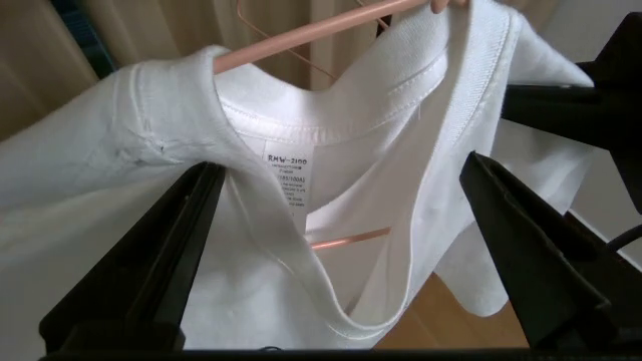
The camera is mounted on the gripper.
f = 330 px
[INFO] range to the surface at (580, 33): 45.7 inches
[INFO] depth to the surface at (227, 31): 24.6 inches
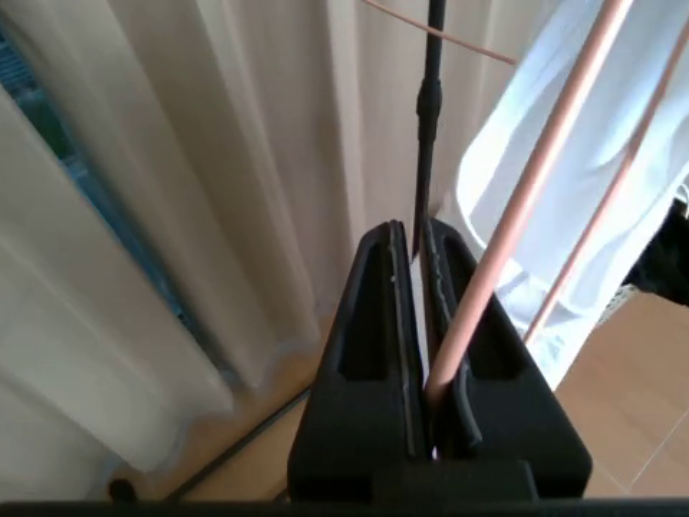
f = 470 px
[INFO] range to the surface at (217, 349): 44.8 inches
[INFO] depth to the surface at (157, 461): 45.9 inches
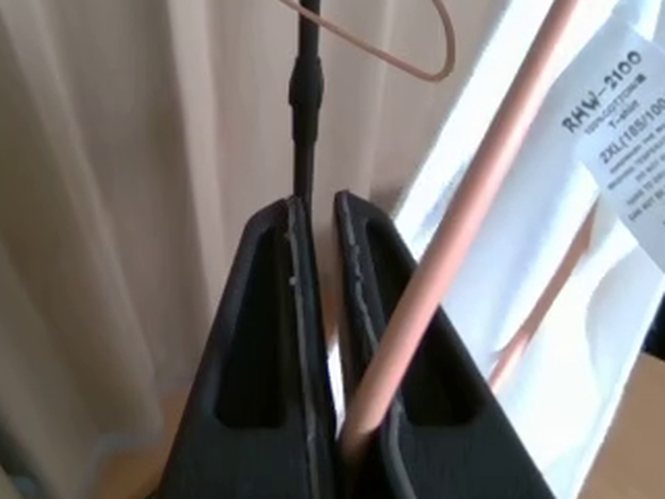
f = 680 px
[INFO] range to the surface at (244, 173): 44.4 inches
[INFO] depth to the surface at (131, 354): 46.1 inches
